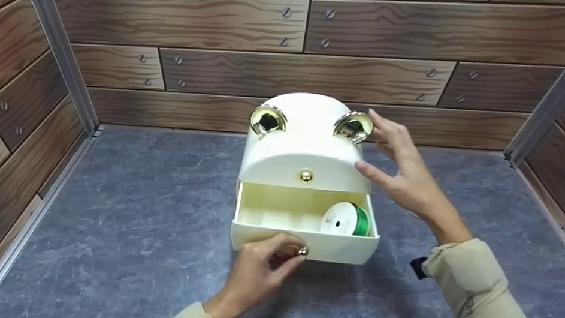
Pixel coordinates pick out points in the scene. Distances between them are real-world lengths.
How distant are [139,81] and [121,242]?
1.427ft

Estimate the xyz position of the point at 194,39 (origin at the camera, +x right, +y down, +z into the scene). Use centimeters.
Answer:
(-21.1, -28.7, 76.1)

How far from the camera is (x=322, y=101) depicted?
0.62m

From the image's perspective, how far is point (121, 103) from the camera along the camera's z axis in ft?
2.89

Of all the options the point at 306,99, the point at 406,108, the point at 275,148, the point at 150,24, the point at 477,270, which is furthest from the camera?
the point at 406,108

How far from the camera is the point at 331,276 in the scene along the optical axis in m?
0.64

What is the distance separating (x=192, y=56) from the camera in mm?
790

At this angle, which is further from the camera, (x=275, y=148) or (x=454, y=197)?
(x=454, y=197)

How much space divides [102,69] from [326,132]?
63.6 centimetres

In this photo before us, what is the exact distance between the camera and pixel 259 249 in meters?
0.46

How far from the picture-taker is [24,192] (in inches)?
26.63

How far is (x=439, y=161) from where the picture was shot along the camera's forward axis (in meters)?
0.90

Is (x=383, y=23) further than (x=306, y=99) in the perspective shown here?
Yes

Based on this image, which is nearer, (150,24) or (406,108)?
(150,24)

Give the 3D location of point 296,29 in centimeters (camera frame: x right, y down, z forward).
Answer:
(2.9, -29.3, 75.0)

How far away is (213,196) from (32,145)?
0.44 metres

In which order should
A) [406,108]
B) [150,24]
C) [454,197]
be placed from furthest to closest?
1. [406,108]
2. [454,197]
3. [150,24]

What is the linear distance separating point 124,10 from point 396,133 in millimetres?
646

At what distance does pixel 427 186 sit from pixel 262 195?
0.942 ft

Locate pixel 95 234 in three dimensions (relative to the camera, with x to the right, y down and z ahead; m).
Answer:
(-0.393, 0.158, 0.639)

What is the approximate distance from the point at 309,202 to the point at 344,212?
92 mm

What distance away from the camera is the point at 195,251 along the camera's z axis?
63.5cm

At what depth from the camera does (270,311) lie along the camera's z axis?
0.57 m
